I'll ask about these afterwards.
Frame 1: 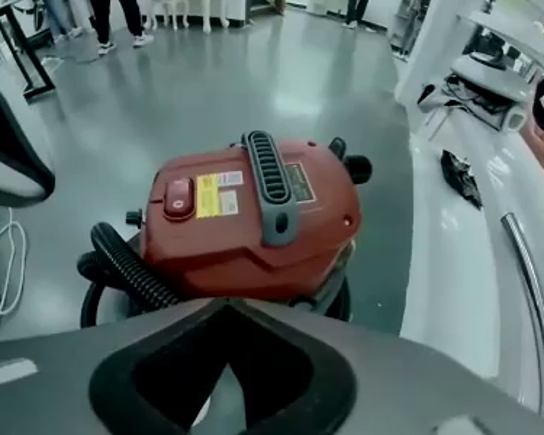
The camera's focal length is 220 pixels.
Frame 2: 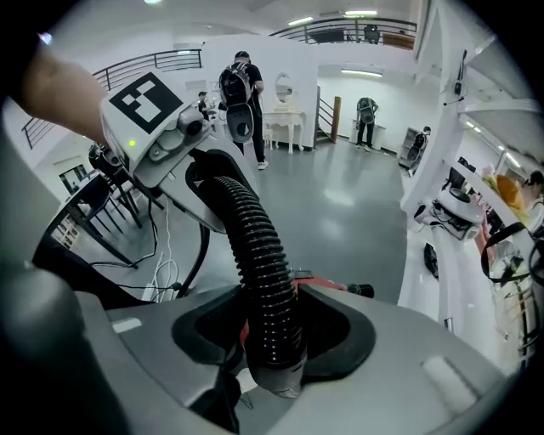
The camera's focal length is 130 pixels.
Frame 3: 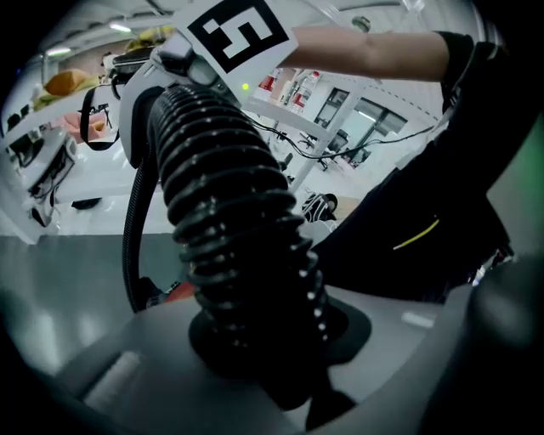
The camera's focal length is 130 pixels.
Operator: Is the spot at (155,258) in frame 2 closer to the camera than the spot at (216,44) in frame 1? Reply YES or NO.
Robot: YES
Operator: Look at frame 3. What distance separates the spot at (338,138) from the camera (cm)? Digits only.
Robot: 289
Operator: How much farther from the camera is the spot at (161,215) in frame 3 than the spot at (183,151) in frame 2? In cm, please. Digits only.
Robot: 65
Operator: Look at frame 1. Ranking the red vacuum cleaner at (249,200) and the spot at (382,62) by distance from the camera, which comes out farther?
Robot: spot at (382,62)
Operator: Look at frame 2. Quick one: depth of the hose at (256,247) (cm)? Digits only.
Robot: 8
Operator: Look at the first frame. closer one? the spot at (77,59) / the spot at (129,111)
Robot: spot at (129,111)
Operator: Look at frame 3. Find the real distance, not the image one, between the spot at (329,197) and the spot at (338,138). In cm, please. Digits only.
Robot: 241
